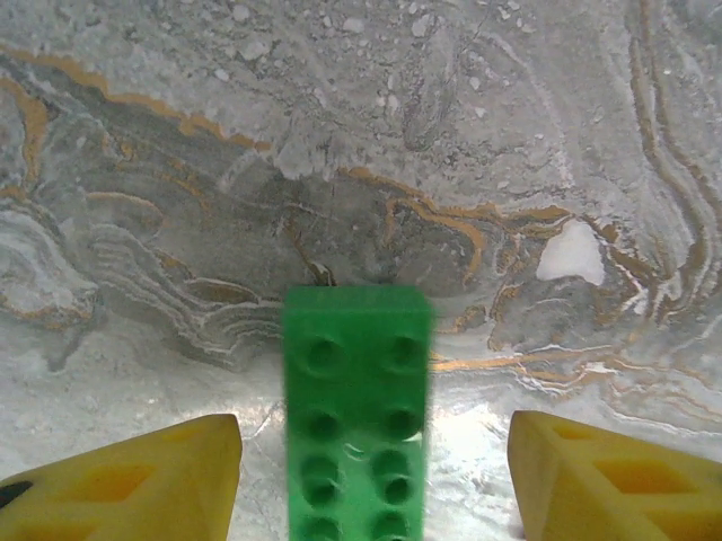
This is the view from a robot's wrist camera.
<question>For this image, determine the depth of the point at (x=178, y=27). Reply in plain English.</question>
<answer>Looking through the camera, the point at (x=178, y=27) is about 3.7 inches away.</answer>
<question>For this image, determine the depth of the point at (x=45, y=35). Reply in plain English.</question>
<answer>Looking through the camera, the point at (x=45, y=35) is about 3.5 inches away.</answer>
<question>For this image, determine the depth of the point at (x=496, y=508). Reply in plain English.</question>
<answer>Looking through the camera, the point at (x=496, y=508) is about 5.4 inches away.</answer>
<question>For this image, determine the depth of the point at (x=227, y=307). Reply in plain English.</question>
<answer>Looking through the camera, the point at (x=227, y=307) is about 4.2 inches away.</answer>
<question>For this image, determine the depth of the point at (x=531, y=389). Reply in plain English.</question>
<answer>Looking through the camera, the point at (x=531, y=389) is about 5.1 inches away.</answer>
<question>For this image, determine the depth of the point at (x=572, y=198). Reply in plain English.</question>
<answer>Looking through the camera, the point at (x=572, y=198) is about 4.7 inches away.</answer>
